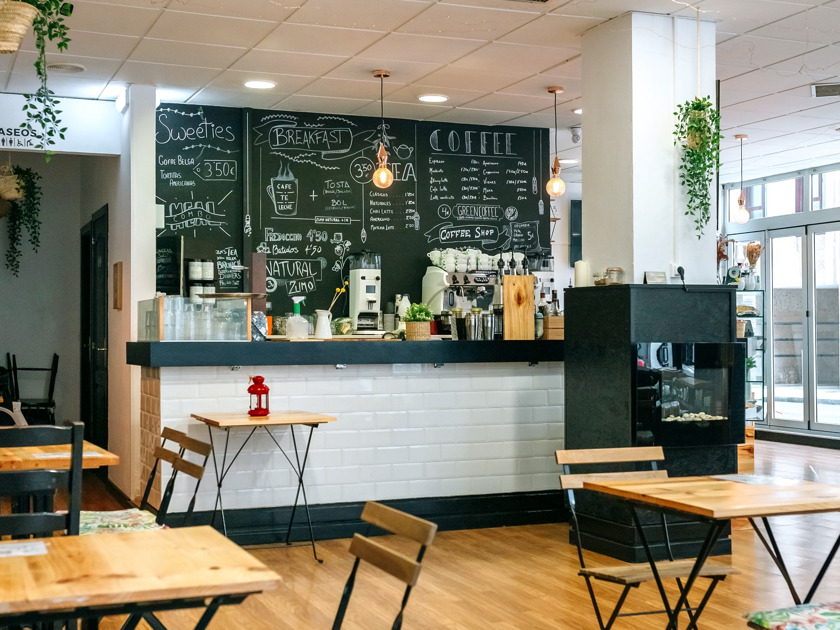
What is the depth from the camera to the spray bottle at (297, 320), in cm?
638.7
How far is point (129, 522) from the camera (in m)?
3.596
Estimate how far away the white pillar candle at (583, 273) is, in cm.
559.0
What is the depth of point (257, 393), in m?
5.180
